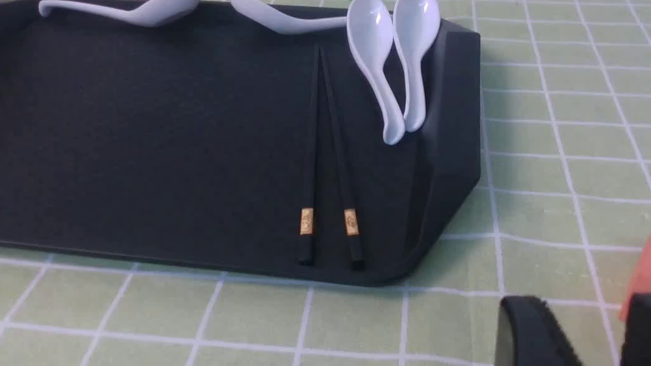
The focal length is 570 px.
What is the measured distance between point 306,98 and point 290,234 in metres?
0.143

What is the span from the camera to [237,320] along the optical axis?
288 millimetres

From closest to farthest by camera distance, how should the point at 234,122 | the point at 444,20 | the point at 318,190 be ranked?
the point at 318,190, the point at 234,122, the point at 444,20

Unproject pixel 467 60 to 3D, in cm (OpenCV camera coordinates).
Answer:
(10.3, -8.9, 41.1)

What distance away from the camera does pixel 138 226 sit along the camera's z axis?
340 mm

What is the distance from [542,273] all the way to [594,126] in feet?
0.496

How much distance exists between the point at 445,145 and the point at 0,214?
0.884 ft

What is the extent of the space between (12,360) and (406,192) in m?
0.226

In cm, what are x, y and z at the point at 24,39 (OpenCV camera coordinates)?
(-26.9, -12.9, 53.2)

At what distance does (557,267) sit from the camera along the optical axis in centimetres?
30.0

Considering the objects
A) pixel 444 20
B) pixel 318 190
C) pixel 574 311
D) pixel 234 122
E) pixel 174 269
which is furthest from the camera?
pixel 444 20

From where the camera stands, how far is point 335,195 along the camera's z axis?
1.152 ft

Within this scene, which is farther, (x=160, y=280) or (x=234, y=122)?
(x=234, y=122)

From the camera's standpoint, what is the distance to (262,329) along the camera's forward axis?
0.928 feet

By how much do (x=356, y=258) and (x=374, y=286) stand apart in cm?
2.0

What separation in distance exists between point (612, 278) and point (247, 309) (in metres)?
0.192

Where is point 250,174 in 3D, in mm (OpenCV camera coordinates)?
(-48, -5, 371)

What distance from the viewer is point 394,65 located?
471 mm

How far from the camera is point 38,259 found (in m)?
0.328

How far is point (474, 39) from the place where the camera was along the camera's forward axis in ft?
1.429

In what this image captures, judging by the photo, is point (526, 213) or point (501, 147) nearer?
point (526, 213)

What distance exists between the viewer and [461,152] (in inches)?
12.78

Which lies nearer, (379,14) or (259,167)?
(259,167)
